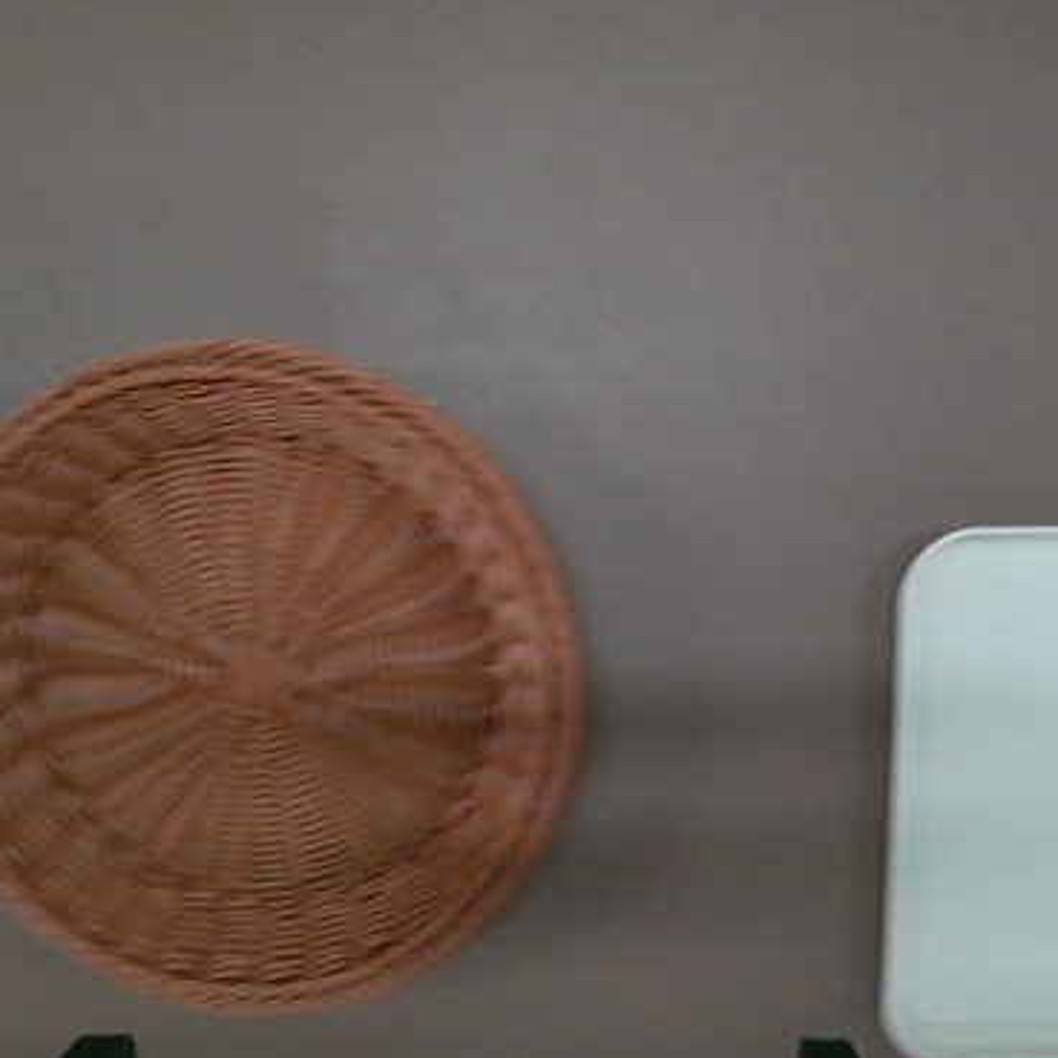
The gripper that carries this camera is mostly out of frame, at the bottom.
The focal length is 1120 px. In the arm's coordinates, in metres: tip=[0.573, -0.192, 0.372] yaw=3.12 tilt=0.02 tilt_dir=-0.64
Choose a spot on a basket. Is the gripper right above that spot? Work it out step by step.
Basket: at (242, 659)
Where the gripper would land: (541, 707)
Error right in the picture ≈ -0.139 m
Error up in the picture ≈ 0.016 m
Picture right, in the arm's axes = (cos(yaw), sin(yaw)) = (cos(3.12), sin(3.12)) = (-1.000, 0.022)
Picture up, in the arm's axes = (-sin(yaw), cos(yaw)) = (-0.022, -1.000)
Move = error right * picture right + error up * picture up = -0.139 * (-1.000, 0.022) + 0.016 * (-0.022, -1.000) = (0.139, -0.019) m
Target = tip + move = (0.573, -0.192) + (0.139, -0.019) = (0.712, -0.211) m
Distance to move = sqrt(0.139^2 + (-0.019)^2) = 0.140 m
Lined up (within 0.02 m)? 0.140 >= 0.02, so no
